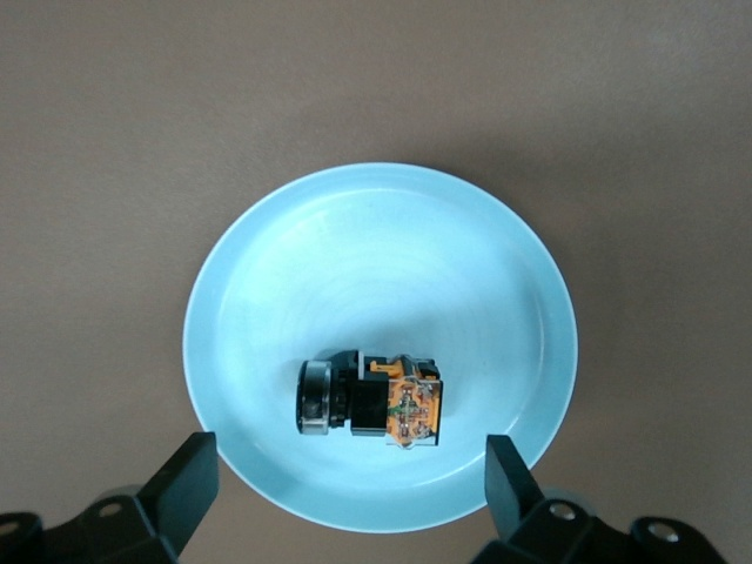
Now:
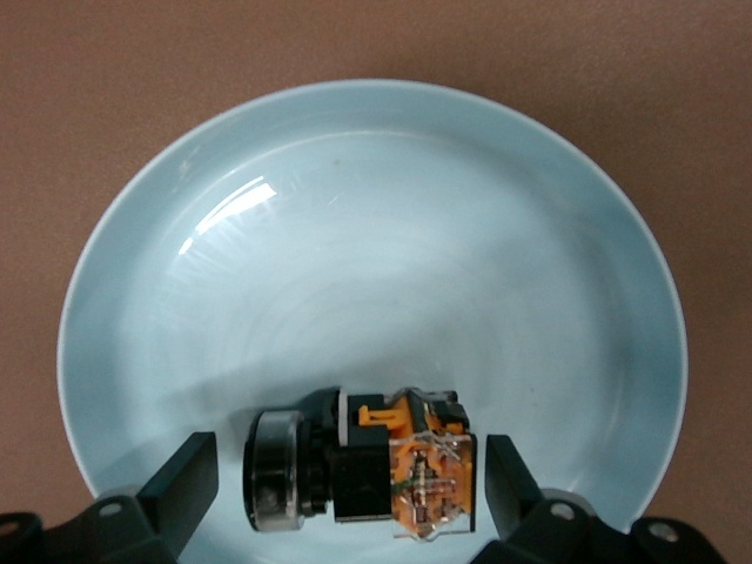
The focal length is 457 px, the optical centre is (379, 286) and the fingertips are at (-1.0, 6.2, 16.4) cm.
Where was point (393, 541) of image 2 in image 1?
[386, 447]
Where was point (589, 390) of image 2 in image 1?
[521, 365]
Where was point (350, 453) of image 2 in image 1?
[364, 384]
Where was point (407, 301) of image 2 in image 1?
[407, 296]
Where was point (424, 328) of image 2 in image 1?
[417, 315]
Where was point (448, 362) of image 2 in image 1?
[430, 339]
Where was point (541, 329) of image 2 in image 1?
[491, 323]
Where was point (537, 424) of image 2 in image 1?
[486, 385]
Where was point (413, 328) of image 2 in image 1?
[409, 314]
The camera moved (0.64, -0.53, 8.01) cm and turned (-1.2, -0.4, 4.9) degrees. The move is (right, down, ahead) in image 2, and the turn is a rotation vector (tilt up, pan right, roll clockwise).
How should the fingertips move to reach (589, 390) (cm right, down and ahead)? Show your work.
Same point in image 1: (521, 365)
Lens distortion: small
Without the rotation = (521, 365) rotated by (1.2, 0.4, -4.9) degrees = (530, 343)
Parallax in x = 530 − 589 = -59 px
Pixels from centre = 530 − 379 = 151 px
Depth = (focal length × move right − pixels from centre × move ahead) ÷ parallax = (457 × 0.64 − 151 × 8.01) ÷ (-59) = (292.48 − 1209.51) ÷ (-59) = -917.03 ÷ (-59) = 15.5 cm
Right of the camera = (x − centre x) × depth ÷ focal length = (589 − 379) × 15.5 ÷ 457 = 7.1 cm
Down from the camera = (y − centre y) × depth ÷ focal length = (390 − 286) × 15.5 ÷ 457 = 3.5 cm
Offset = (right, down, depth) − fingertips = (7.1, 3.5, 15.5) − (-1.0, 6.2, 16.4) = (8.1, -2.7, -0.9) cm
Between the fingers? no
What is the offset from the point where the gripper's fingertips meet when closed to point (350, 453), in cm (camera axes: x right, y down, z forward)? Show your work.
Same point in image 1: (364, 384)
Lens distortion: small
Without the rotation = (364, 384) rotated by (1.2, 0.4, -4.9) degrees = (375, 375)
Parallax in y = 375 − 453 = -78 px
Pixels from centre = 375 − 286 = 89 px
Depth = (focal length × move down − pixels from centre × move ahead) ÷ parallax = (457 × (-0.53) − 89 × 8.01) ÷ (-78) = (-242.21 − 712.89) ÷ (-78) = -955.1 ÷ (-78) = 12.2 cm
Right of the camera = (x − centre x) × depth ÷ focal length = (350 − 379) × 12.2 ÷ 457 = -0.8 cm
Down from the camera = (y − centre y) × depth ÷ focal length = (453 − 286) × 12.2 ÷ 457 = 4.5 cm
Offset = (right, down, depth) − fingertips = (-0.8, 4.5, 12.2) − (-1.0, 6.2, 16.4) = (0.2, -1.7, -4.2) cm
Between the fingers? no
